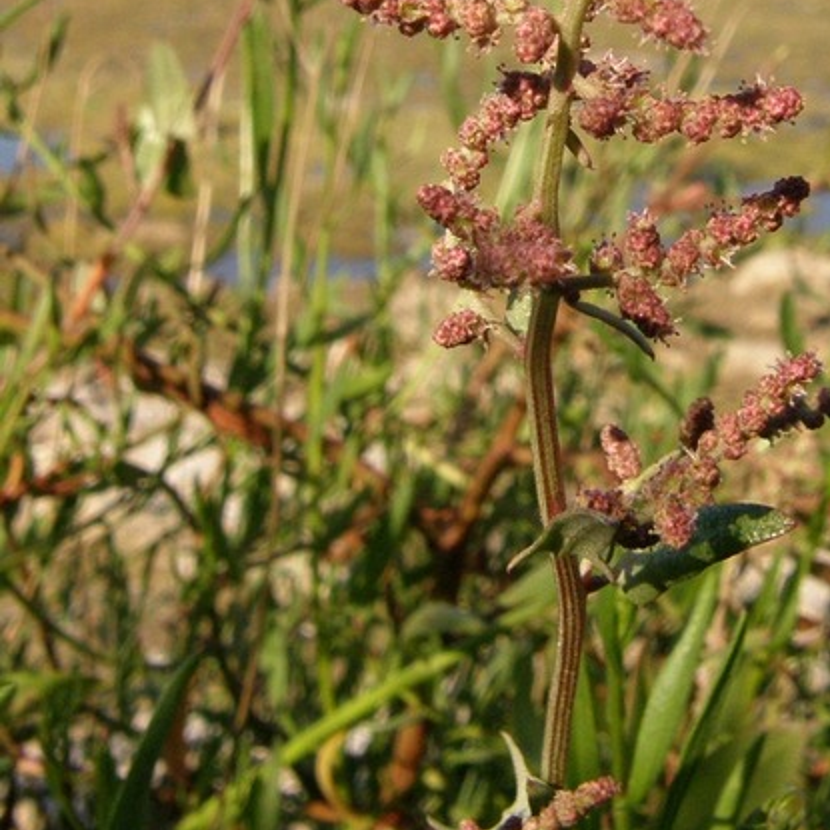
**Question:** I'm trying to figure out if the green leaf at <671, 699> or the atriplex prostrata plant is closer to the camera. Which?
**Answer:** the atriplex prostrata plant

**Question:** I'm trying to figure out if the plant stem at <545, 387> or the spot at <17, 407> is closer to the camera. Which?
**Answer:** the plant stem at <545, 387>

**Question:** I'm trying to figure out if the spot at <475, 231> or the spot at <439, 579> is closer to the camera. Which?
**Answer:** the spot at <475, 231>

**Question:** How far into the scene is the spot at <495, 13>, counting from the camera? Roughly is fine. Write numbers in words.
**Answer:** thirty-seven centimetres

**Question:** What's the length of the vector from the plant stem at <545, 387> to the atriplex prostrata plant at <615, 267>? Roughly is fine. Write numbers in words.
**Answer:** two centimetres

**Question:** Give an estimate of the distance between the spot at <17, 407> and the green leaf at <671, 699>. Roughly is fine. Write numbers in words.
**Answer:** nineteen centimetres

